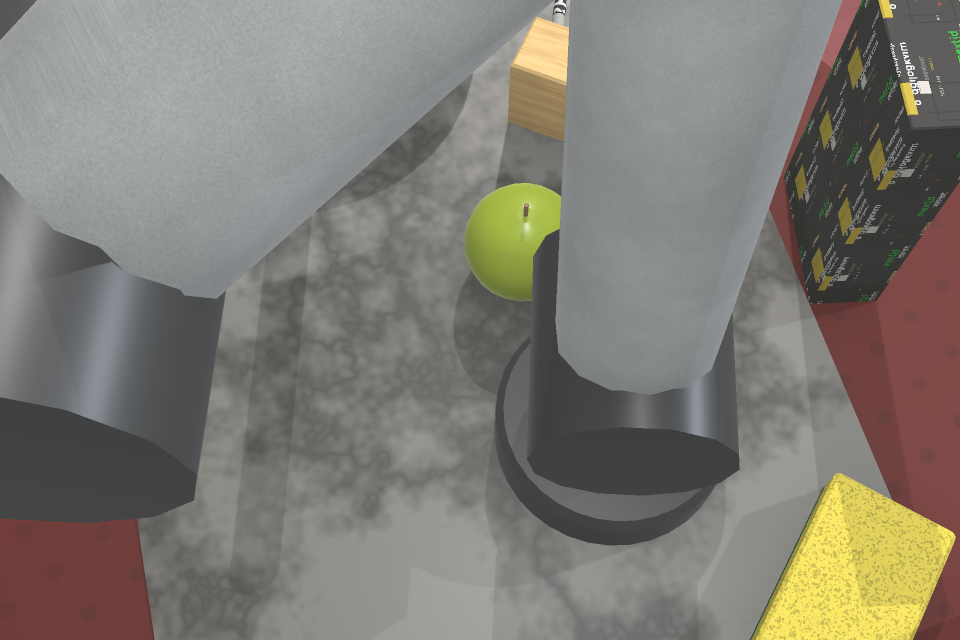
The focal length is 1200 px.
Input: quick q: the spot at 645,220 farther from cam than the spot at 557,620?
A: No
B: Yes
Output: A: No
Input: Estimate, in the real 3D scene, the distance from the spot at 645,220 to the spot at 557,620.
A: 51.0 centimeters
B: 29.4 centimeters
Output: B: 29.4 centimeters
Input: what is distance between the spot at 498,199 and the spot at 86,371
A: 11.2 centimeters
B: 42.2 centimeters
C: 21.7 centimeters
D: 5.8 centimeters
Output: B: 42.2 centimeters
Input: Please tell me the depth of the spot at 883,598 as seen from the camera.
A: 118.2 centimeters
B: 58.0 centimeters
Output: B: 58.0 centimeters
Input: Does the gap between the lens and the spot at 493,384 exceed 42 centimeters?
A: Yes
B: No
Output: A: Yes
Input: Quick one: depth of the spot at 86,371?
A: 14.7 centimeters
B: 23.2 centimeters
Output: B: 23.2 centimeters
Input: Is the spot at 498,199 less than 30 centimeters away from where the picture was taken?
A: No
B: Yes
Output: A: No
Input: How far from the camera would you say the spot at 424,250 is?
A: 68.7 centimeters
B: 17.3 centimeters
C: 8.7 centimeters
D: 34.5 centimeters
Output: A: 68.7 centimeters
